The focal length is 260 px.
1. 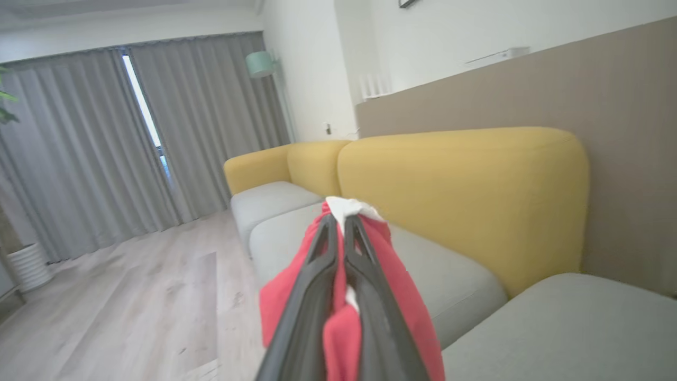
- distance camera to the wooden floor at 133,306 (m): 1.56
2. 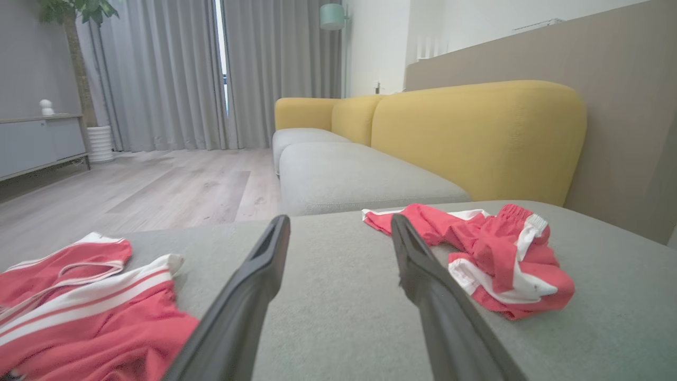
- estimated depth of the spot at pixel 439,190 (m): 0.79
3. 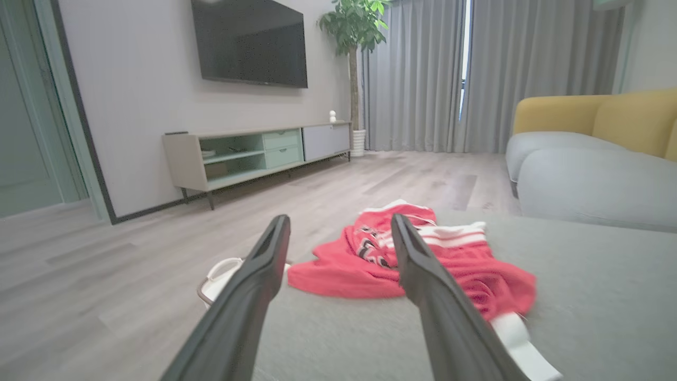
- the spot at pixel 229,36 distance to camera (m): 1.96
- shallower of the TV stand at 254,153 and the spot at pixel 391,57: TV stand at 254,153
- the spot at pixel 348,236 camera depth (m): 0.44
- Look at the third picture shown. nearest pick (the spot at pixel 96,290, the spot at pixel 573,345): spot at pixel 573,345
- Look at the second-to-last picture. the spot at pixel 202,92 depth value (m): 3.29
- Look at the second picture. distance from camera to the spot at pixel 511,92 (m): 0.76
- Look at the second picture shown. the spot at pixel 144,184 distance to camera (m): 1.94
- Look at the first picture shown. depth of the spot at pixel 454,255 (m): 0.80
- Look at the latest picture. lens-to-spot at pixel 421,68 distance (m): 3.58
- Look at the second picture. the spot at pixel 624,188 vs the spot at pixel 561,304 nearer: spot at pixel 561,304
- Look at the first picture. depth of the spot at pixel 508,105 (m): 0.89
